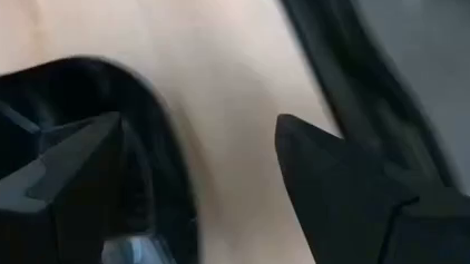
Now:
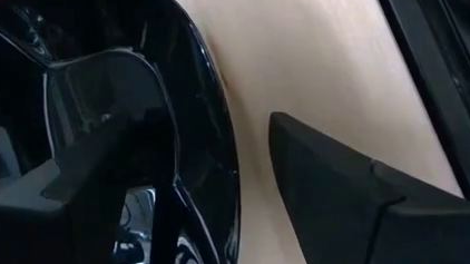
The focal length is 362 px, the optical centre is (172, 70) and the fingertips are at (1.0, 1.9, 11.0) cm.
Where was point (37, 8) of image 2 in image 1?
[32, 85]
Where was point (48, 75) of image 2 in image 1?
[41, 138]
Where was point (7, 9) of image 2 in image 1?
[7, 86]
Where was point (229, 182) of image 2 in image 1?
[184, 230]
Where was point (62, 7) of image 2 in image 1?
[55, 84]
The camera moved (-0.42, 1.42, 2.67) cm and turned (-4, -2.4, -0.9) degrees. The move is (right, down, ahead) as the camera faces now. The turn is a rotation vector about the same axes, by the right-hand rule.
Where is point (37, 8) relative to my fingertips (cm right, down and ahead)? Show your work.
In image 1: (32, 85)
Lens distortion: small
Without the rotation = (32, 85) rotated by (4, 2.4, 0.9) degrees = (49, 58)
Parallax in y = 58 - 8 = 50 px
Pixels from centre = 58 - 70 = -12 px
Depth = (focal length * move down - pixels from centre * move ahead) / parallax = (362 * 1.42 - (-12) * 2.67) / 50 = (514.04 - (-32.04)) / 50 = 546.08 / 50 = 10.9 cm
Right of the camera = (x - centre x) * depth / focal length = (37 - 172) * 10.9 / 362 = -4.1 cm
Down from the camera = (y - centre y) * depth / focal length = (8 - 70) * 10.9 / 362 = -1.9 cm
Offset = (right, down, depth) - fingertips = (-4.1, -1.9, 10.9) - (1.0, 1.9, 11.0) = (-5.1, -3.8, -0.1) cm
Would closing now pinch that exact spot? no
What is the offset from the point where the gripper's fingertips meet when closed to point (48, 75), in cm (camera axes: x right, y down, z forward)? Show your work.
In image 1: (41, 138)
Lens distortion: small
Without the rotation = (41, 138) rotated by (4, 2.4, 0.9) degrees = (58, 109)
Parallax in y = 109 - 75 = 34 px
Pixels from centre = 109 - 70 = 39 px
Depth = (focal length * move down - pixels from centre * move ahead) / parallax = (362 * 1.42 - 39 * 2.67) / 34 = (514.04 - 104.13) / 34 = 409.91 / 34 = 12.1 cm
Right of the camera = (x - centre x) * depth / focal length = (48 - 172) * 12.1 / 362 = -4.1 cm
Down from the camera = (y - centre y) * depth / focal length = (75 - 70) * 12.1 / 362 = 0.2 cm
Offset = (right, down, depth) - fingertips = (-4.1, 0.2, 12.1) - (1.0, 1.9, 11.0) = (-5.1, -1.7, 1.1) cm
Would closing now pinch that exact spot? no
